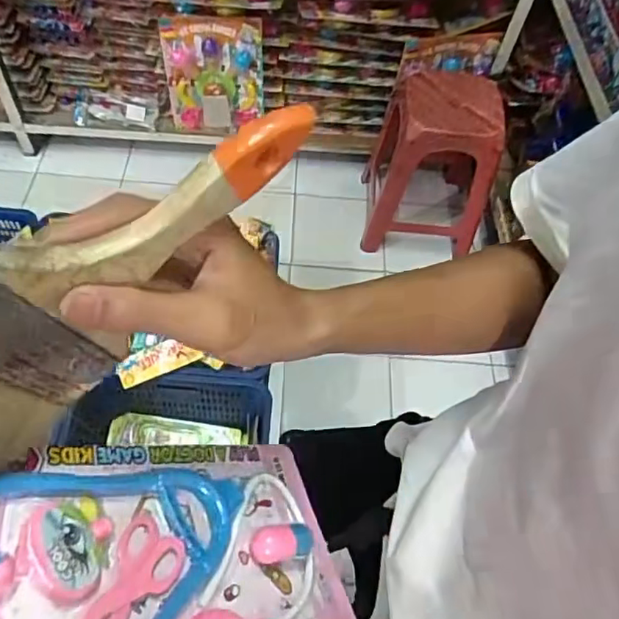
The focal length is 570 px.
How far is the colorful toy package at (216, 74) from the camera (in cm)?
174.4
